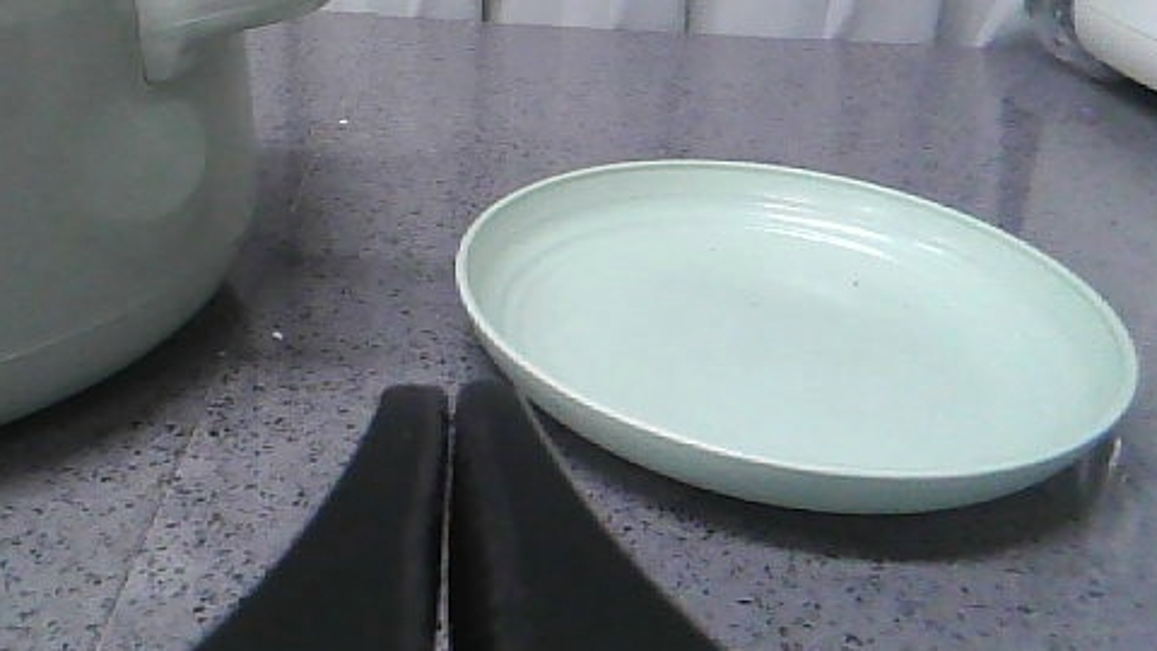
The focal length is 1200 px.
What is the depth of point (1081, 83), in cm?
68.7
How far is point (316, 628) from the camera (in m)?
0.075
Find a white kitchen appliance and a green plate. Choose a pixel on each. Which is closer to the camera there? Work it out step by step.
White kitchen appliance: pixel (1148, 8), depth ≈ 61.8 cm
Green plate: pixel (796, 338), depth ≈ 38.5 cm
Comparison: 38.5 < 61.8
Closer: green plate
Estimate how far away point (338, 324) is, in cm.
39.5
